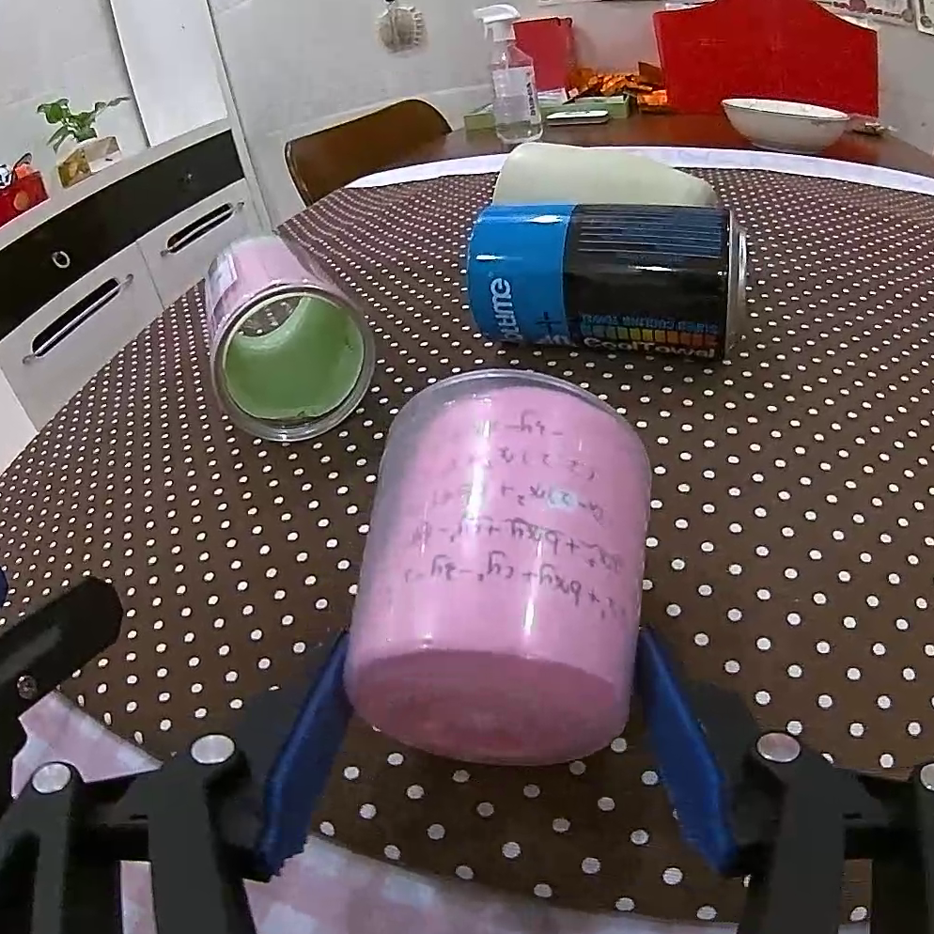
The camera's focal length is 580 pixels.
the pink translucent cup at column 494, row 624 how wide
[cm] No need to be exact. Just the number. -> 6
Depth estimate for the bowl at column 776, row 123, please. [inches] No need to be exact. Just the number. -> 21
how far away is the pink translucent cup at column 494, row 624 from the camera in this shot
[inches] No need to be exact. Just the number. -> 4
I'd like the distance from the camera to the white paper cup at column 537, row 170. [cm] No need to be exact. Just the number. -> 27
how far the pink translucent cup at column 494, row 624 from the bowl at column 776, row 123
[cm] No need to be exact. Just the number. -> 71
